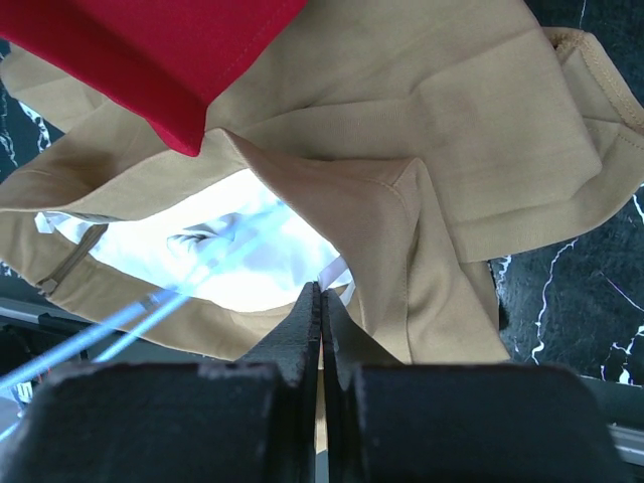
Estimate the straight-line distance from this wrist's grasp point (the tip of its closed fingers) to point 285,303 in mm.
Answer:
79

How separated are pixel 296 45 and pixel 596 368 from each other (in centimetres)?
26.8

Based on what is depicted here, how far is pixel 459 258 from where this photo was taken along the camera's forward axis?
0.733 ft

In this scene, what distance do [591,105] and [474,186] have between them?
0.257 feet

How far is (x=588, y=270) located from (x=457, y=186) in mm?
99

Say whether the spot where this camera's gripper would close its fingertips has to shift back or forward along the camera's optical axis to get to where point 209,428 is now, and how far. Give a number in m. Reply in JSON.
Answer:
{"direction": "back", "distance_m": 0.116}

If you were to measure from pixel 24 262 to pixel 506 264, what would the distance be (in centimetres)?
32.7

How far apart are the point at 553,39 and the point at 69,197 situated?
0.941 ft

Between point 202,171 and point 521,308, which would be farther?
point 521,308

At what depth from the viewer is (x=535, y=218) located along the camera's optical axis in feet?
0.674

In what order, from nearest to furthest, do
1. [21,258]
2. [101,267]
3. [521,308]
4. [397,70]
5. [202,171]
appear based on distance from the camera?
[202,171], [397,70], [521,308], [21,258], [101,267]

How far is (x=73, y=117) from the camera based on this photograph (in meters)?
0.324

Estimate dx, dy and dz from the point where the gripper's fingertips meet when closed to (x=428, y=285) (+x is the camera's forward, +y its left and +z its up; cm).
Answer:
(6.7, -5.8, -0.2)

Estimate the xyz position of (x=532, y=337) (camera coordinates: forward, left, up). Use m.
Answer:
(0.250, -0.132, -0.059)

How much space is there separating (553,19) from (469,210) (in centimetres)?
11.1

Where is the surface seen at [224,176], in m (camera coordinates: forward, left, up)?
(0.208, 0.053, 0.037)

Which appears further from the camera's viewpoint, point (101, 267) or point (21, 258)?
point (101, 267)

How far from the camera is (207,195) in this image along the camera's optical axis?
0.219 m

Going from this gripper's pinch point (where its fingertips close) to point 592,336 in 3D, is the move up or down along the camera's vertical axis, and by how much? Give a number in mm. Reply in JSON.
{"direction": "down", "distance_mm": 36}

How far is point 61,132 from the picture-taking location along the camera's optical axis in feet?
1.172

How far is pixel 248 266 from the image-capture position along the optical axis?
0.752 ft

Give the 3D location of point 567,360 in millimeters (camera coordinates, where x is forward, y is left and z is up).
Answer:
(247, -152, -73)

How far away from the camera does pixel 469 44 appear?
0.200 meters

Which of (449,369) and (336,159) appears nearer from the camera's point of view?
(449,369)

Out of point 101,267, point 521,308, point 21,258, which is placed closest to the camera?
point 521,308

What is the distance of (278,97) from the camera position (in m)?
0.238

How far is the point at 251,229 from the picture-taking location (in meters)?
0.236
